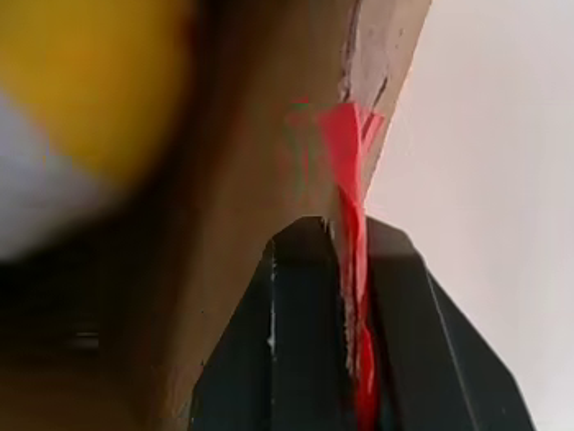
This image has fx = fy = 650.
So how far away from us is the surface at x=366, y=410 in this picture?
Estimated at 2.5 in.
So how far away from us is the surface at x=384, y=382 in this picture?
Estimated at 2.5 in.
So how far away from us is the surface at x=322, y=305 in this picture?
Estimated at 2.7 in.
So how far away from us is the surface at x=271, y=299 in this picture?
Estimated at 2.8 in.
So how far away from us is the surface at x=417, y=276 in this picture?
Estimated at 2.9 in.
